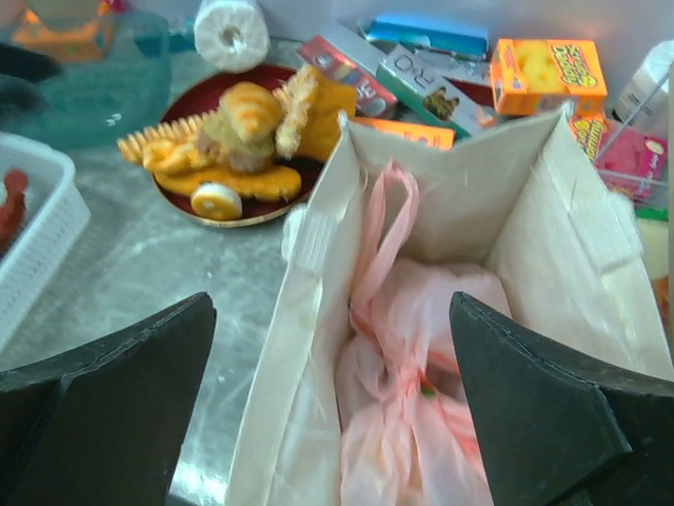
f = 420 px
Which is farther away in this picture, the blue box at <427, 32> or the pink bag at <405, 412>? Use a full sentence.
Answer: In this photo, of the blue box at <427, 32> and the pink bag at <405, 412>, the more distant one is the blue box.
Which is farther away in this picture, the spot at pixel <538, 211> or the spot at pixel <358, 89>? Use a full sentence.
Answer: In this photo, of the spot at pixel <538, 211> and the spot at pixel <358, 89>, the more distant one is the spot at pixel <358, 89>.
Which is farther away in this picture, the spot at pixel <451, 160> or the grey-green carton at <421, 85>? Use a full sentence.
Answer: In this photo, of the spot at pixel <451, 160> and the grey-green carton at <421, 85>, the more distant one is the grey-green carton at <421, 85>.
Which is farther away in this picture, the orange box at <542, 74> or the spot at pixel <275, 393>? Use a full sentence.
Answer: In this photo, of the orange box at <542, 74> and the spot at pixel <275, 393>, the more distant one is the orange box at <542, 74>.
